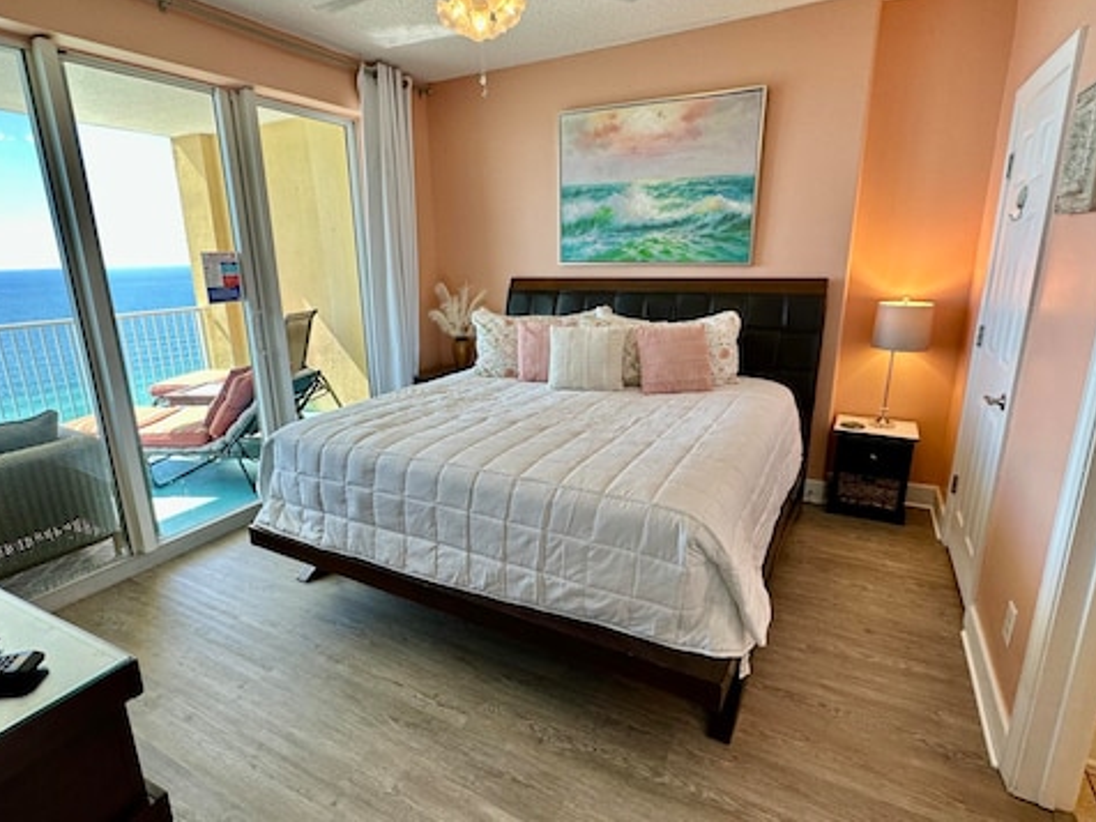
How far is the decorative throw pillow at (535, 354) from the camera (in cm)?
325.6
